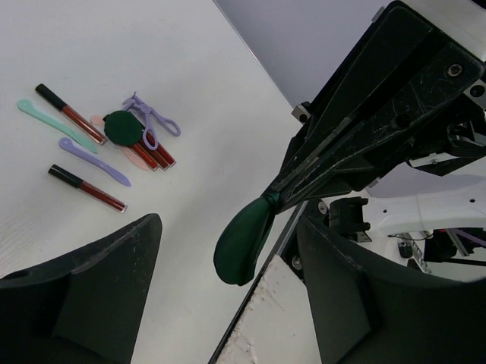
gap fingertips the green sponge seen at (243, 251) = 1.7 centimeters
